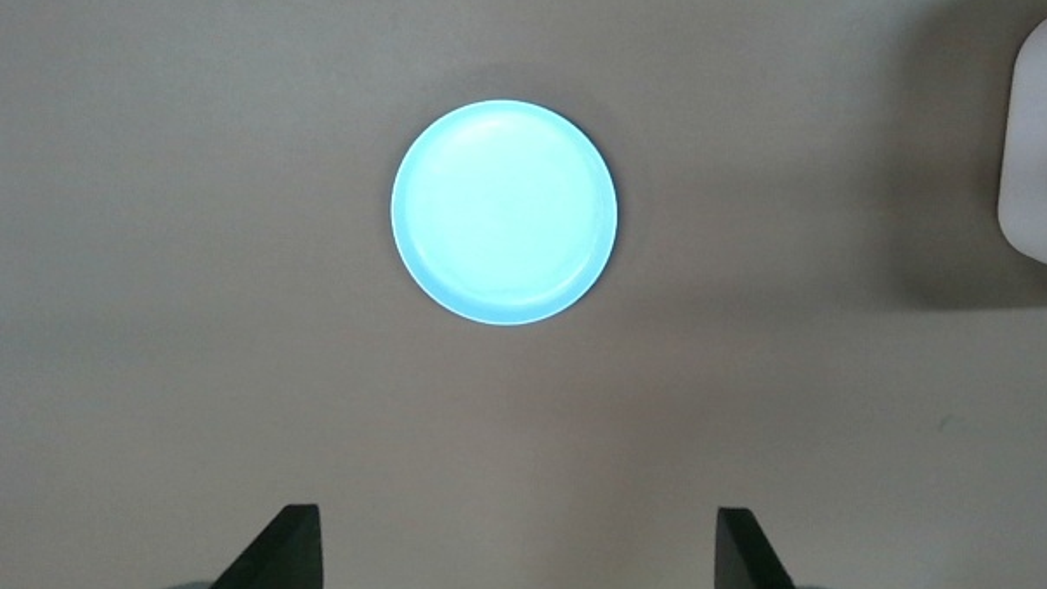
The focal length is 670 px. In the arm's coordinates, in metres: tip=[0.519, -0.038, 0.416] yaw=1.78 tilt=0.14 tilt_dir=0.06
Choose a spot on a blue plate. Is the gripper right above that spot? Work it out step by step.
Blue plate: pixel (503, 189)
Where the gripper would land: (557, 254)
Gap right in the picture ≈ -0.043 m
Gap up in the picture ≈ 0.055 m
Picture right, in the arm's axes = (cos(yaw), sin(yaw)) = (cos(1.78), sin(1.78)) = (-0.208, 0.978)
Picture up, in the arm's axes = (-sin(yaw), cos(yaw)) = (-0.978, -0.208)
Move = gap right × picture right + gap up × picture up = -0.043 × (-0.208, 0.978) + 0.055 × (-0.978, -0.208) = (-0.045, -0.053) m
New position = tip + move = (0.519, -0.038) + (-0.045, -0.053) = (0.474, -0.091) m
Length of the move = √((-0.045)² + (-0.053)²) = 0.070 m
Lined up (within 0.02 m)? 0.070 ≥ 0.02, so no
